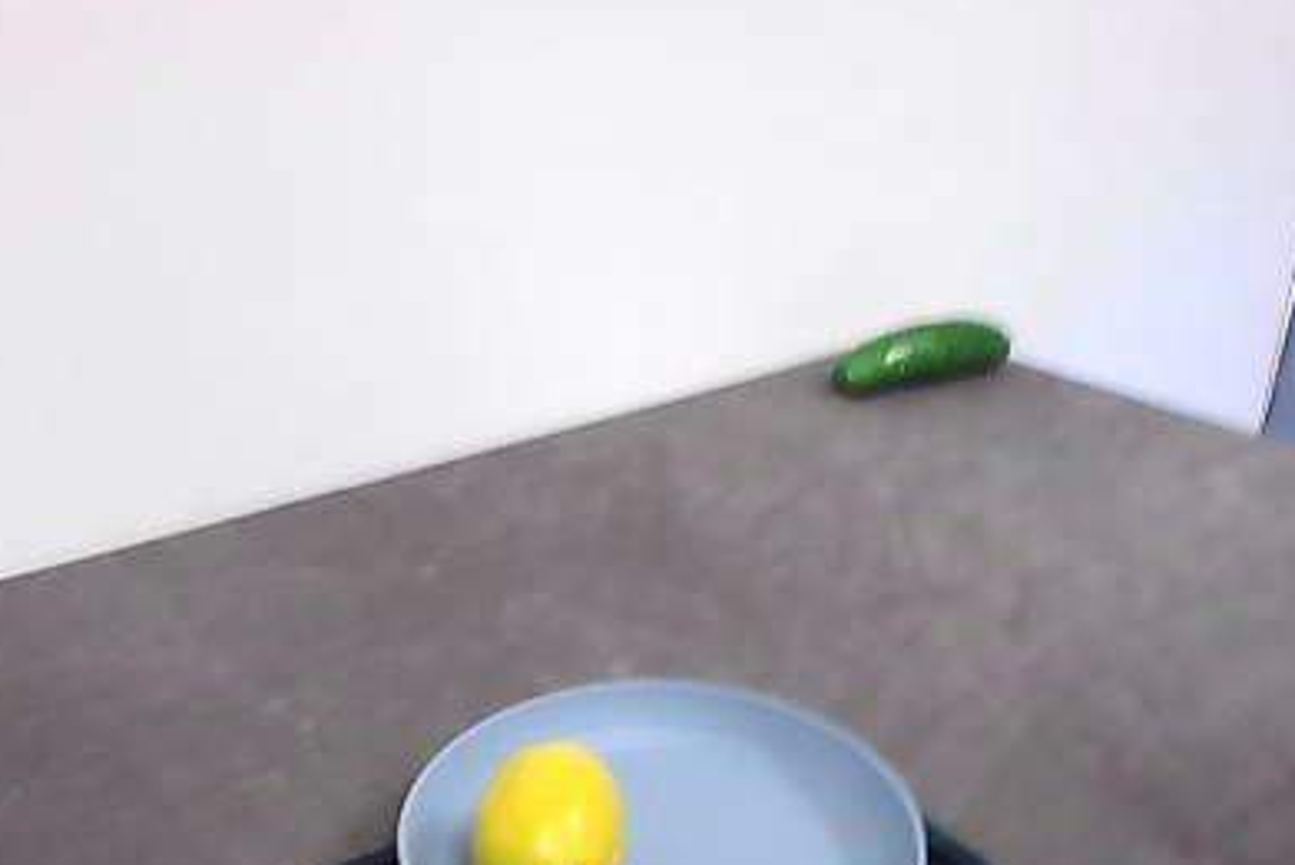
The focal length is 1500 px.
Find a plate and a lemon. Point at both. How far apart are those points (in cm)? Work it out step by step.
Plate: pixel (776, 836), depth: about 61.4 cm
Lemon: pixel (548, 820), depth: about 53.9 cm
Offset across the image: about 9.3 cm
Depth offset = 61.4 - 53.9 = 7.5 cm
Distance = sqrt(offset across the image^2 + depth offset^2) = sqrt(9.3^2 + 7.5^2) = 11.9 cm
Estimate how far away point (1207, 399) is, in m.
1.465
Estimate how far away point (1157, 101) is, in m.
1.217
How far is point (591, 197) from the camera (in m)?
0.925
